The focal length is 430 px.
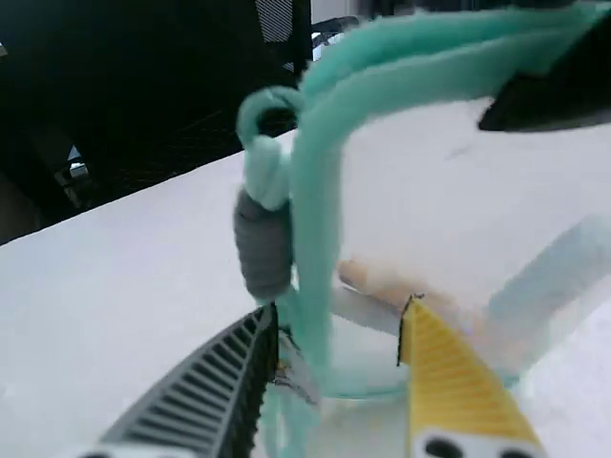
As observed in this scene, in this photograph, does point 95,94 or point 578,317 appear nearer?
point 578,317

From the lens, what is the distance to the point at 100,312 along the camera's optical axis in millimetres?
350

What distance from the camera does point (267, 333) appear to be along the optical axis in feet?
0.39

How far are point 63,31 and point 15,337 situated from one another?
1.565 feet

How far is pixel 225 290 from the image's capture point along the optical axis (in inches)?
13.59

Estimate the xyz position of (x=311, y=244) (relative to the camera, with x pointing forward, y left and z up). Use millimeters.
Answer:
(119, -2, -4)

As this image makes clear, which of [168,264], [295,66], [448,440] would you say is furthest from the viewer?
[295,66]

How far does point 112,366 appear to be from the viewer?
31.0 cm

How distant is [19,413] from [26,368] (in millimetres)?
37

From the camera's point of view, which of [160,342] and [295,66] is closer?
[160,342]

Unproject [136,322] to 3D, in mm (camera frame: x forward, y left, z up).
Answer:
(336, 131, -72)

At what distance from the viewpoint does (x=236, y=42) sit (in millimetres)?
751

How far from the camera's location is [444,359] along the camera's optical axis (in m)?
0.10

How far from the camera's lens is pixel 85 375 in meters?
0.31

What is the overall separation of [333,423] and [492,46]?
22.0cm

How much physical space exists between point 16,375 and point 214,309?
0.15m

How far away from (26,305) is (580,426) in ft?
1.35

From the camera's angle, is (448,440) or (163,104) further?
(163,104)

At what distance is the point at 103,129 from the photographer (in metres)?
0.76

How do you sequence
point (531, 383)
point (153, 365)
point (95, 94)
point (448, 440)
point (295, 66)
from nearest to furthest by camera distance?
1. point (448, 440)
2. point (531, 383)
3. point (153, 365)
4. point (95, 94)
5. point (295, 66)

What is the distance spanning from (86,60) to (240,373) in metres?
0.71

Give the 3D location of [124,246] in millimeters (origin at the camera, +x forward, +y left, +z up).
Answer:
(405, 169, -16)

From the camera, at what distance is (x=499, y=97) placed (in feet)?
0.35
